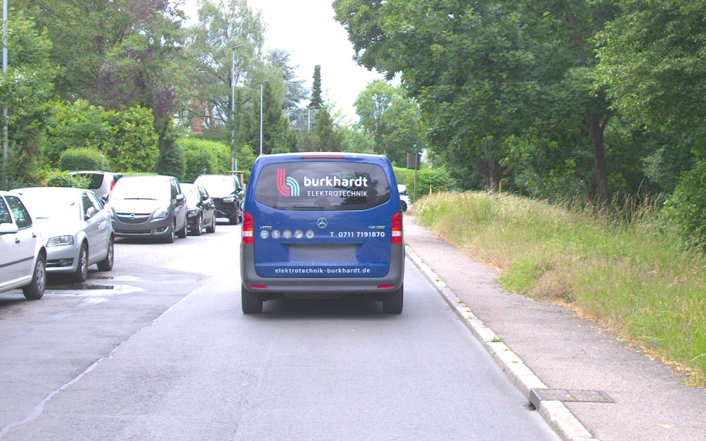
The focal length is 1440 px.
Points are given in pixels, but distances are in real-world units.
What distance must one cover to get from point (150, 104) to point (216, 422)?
54.5m

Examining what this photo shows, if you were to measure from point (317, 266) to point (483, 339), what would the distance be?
2170 millimetres

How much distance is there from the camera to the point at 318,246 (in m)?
15.4

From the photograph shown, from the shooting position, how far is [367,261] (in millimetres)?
15397

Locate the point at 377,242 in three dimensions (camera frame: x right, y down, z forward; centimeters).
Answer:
(26, 23, 1539)

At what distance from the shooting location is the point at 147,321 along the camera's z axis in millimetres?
15499

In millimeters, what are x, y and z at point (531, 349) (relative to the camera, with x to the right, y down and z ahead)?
(1560, 1126, 12608)

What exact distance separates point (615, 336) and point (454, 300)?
4.64 metres

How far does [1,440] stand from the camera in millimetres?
8447

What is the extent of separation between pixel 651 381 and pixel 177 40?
55.6 meters

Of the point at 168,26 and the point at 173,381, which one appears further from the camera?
the point at 168,26

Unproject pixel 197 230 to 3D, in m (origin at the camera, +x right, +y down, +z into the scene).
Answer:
(-3.98, 0.25, 36.89)

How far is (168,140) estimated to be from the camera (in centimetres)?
6320

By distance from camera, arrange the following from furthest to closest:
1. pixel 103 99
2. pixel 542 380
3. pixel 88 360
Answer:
1. pixel 103 99
2. pixel 88 360
3. pixel 542 380

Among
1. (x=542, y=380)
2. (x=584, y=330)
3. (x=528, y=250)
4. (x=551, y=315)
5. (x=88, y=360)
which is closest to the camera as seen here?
(x=542, y=380)

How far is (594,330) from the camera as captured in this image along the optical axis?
47.7 ft

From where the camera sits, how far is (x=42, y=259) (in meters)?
18.3

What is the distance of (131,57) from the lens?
62596 millimetres

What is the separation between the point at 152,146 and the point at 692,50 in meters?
45.0

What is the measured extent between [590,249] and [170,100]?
46416 mm

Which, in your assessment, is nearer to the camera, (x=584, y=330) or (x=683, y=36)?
(x=584, y=330)

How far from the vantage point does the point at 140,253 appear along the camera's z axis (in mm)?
28952

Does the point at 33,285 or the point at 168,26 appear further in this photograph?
the point at 168,26
